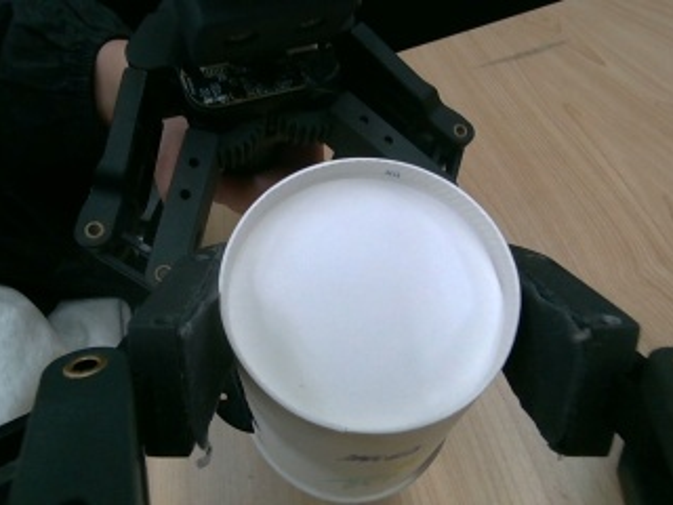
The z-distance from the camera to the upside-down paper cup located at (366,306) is 81mm.
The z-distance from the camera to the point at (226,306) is 79mm.
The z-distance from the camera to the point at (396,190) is 91mm.
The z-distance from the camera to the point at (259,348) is 77mm.
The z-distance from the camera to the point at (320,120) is 150mm.
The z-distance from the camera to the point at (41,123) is 258mm.
